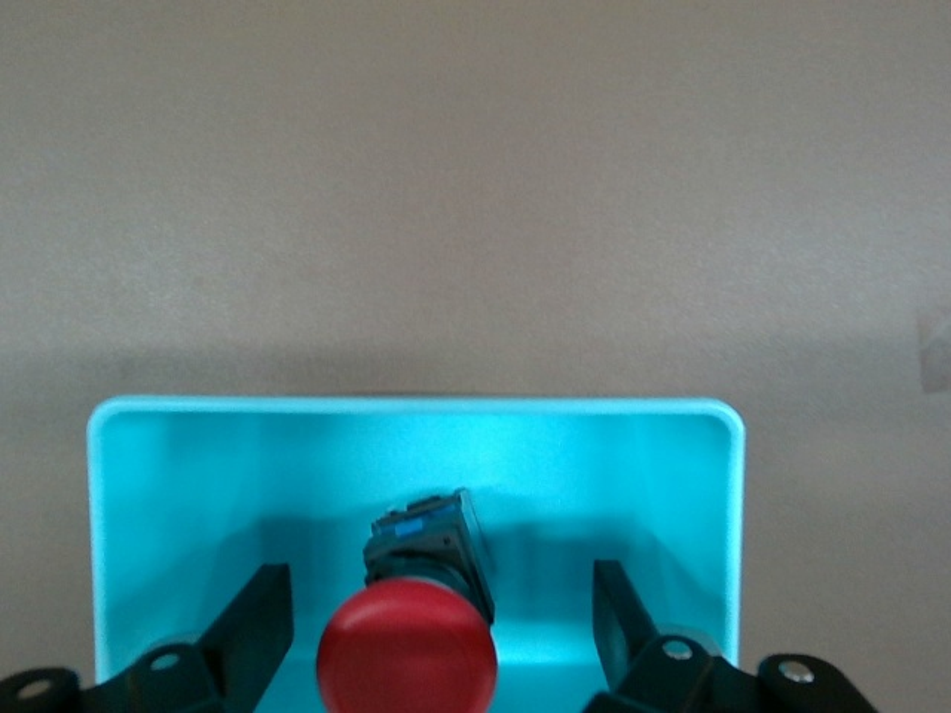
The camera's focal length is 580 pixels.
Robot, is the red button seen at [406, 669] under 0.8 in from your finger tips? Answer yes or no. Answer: no
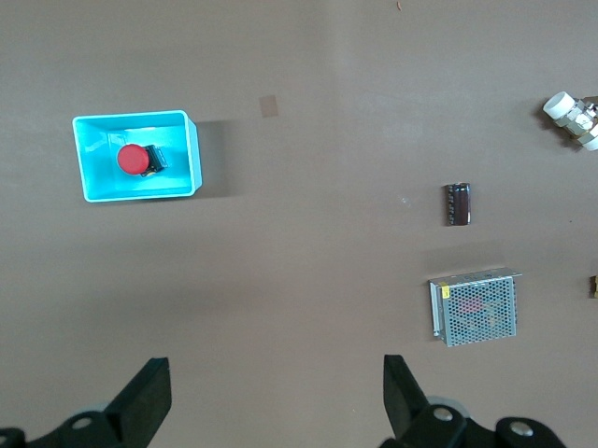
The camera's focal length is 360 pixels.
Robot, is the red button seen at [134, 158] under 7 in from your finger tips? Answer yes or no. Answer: no
